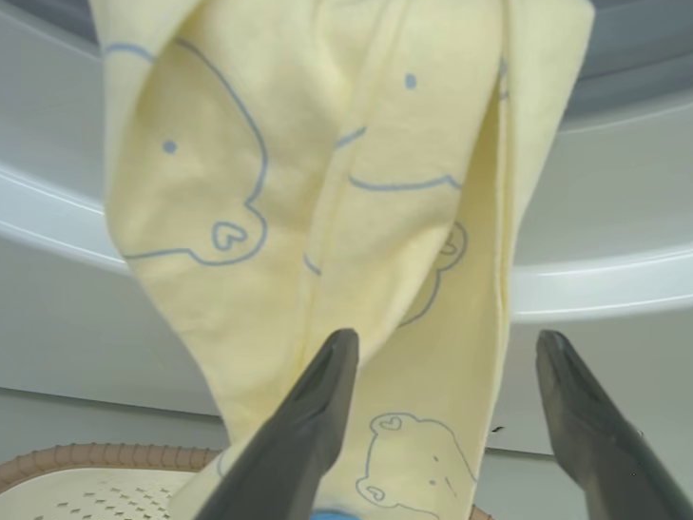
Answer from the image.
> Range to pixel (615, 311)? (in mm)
169 millimeters
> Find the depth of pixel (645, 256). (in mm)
159 millimeters
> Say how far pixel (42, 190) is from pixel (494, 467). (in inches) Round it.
15 inches
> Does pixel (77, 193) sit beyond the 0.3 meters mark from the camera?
no
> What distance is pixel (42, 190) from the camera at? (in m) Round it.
0.19 meters
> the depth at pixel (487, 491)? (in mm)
380 millimeters
